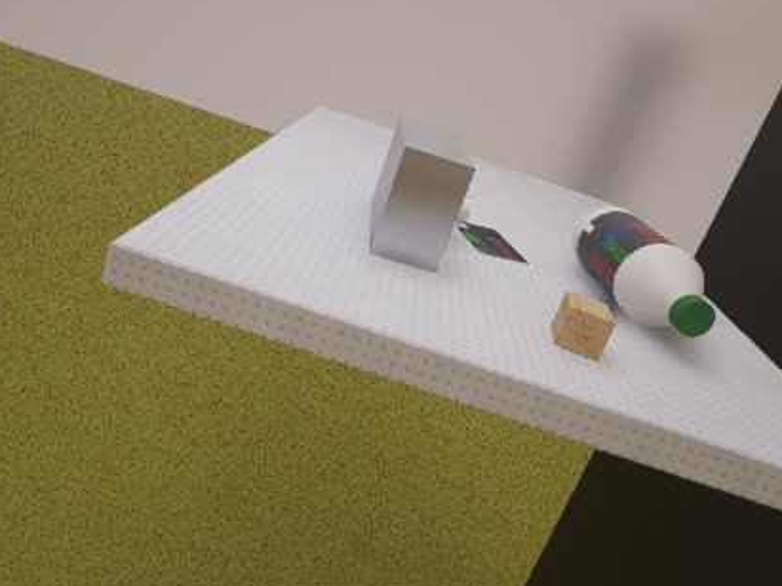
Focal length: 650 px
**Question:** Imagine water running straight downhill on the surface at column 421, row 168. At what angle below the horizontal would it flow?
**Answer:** 90 deg.

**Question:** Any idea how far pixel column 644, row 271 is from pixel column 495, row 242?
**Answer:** 15.5 cm.

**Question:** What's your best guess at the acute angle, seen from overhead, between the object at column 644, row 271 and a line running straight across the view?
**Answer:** 85 deg.

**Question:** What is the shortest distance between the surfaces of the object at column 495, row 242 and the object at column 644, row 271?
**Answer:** 5.4 cm.

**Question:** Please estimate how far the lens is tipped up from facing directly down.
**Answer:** 68 deg.

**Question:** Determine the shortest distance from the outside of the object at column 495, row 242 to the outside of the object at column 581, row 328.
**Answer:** 13.1 cm.

